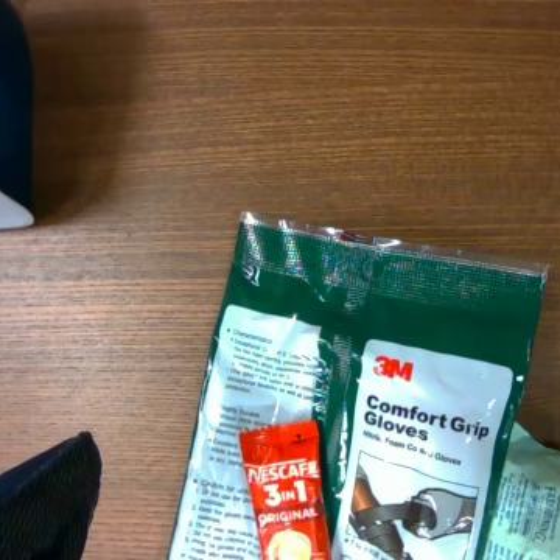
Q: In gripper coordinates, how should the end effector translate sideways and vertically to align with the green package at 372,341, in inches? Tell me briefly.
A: Shift 0.5 inches right and 1.6 inches down.
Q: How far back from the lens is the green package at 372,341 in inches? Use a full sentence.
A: From where the picture was taken, the green package at 372,341 is about 8.3 inches away.
